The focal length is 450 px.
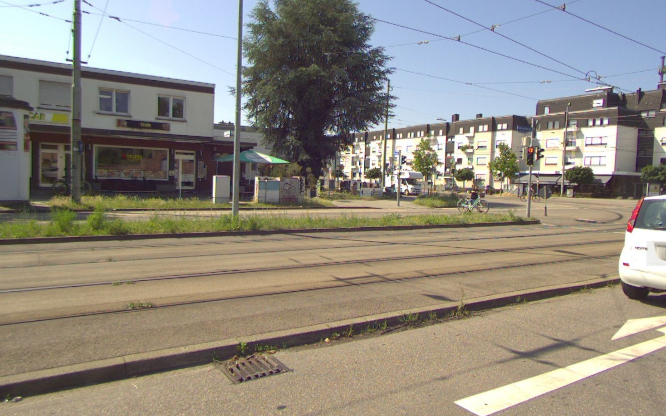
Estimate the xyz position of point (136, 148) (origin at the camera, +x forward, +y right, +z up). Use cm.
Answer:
(3193, -1451, 424)

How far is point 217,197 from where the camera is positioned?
75.4 ft

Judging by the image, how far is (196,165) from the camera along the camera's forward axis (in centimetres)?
2969

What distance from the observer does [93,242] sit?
8.99 meters

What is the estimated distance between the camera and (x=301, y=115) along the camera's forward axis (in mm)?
38455

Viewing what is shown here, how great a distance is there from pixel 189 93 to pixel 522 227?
2060 cm

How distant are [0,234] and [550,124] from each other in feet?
254

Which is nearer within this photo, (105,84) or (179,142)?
(105,84)

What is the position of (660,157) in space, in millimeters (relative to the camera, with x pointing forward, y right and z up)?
(69422, 48433, 7241)

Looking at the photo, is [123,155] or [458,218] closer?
[458,218]

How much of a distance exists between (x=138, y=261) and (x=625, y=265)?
734 cm

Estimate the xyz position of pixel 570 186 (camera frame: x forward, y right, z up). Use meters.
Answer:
(70.94, 36.28, 3.17)

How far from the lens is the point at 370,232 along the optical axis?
1242 centimetres

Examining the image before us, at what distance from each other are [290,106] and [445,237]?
2789 cm

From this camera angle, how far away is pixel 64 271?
6.42m

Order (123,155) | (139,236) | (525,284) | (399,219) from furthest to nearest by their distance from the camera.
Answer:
(123,155), (399,219), (139,236), (525,284)

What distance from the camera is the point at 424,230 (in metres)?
13.5

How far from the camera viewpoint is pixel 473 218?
1668 centimetres

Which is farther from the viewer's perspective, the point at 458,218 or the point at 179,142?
the point at 179,142

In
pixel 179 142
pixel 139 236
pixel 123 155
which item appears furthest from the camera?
pixel 179 142

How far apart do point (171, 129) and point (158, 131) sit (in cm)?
77

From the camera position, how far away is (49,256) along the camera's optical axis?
24.4ft

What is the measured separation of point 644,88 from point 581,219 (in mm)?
62457
